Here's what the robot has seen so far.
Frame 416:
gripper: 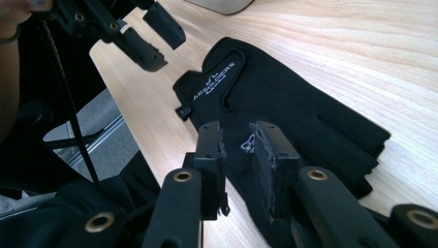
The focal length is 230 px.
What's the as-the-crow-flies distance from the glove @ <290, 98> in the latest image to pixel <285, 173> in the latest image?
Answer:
Estimated: 11.5 cm.
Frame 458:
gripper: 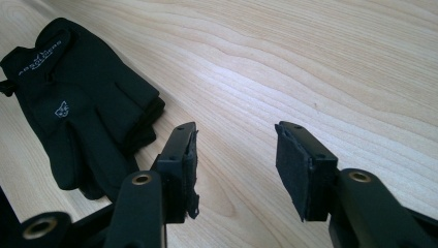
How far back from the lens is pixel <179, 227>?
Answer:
It's roughly 15.6 cm from the lens.
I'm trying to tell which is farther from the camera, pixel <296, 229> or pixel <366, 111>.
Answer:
Farther: pixel <366, 111>
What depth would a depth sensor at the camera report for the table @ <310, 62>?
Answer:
19.4 cm, roughly.
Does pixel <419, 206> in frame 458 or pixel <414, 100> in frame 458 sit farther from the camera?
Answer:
My answer is pixel <414, 100> in frame 458.
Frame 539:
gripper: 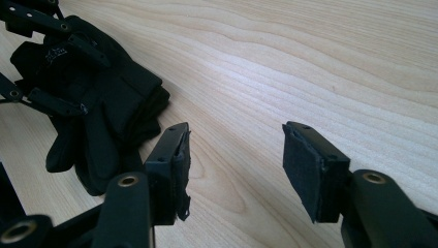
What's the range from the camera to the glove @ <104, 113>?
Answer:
18.2 cm.
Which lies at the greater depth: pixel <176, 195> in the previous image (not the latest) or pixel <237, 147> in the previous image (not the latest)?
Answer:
Pixel <237, 147> in the previous image (not the latest) is deeper.
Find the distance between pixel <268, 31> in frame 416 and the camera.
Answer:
Around 26.6 cm.
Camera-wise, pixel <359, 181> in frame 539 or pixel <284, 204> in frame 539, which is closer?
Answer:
Pixel <359, 181> in frame 539 is in front.
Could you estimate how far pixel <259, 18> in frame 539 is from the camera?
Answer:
Somewhere near 20.7 cm.
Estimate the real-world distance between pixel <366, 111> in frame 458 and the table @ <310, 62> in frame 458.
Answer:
Looks like 6.1 cm.
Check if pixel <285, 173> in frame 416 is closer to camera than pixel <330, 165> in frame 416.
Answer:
yes
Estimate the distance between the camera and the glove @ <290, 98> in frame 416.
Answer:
17.8 cm or so.
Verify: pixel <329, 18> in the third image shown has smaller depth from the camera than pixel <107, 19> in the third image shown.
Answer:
yes
